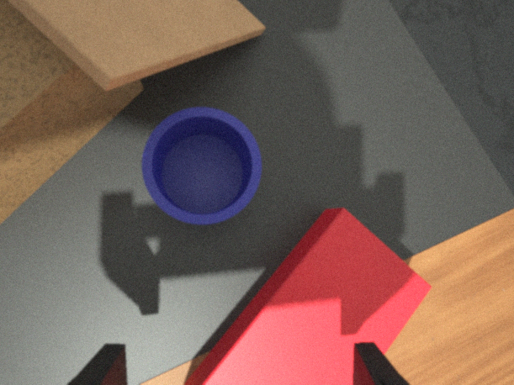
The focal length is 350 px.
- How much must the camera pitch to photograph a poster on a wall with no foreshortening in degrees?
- ~80°.
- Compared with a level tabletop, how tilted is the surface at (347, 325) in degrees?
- ~0°.
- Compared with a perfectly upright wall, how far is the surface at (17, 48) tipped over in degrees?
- ~90°.
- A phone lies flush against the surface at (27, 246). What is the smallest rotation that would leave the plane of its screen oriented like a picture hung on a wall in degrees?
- ~90°.
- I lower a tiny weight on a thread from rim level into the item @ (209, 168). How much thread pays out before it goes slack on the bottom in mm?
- ~32 millimeters.
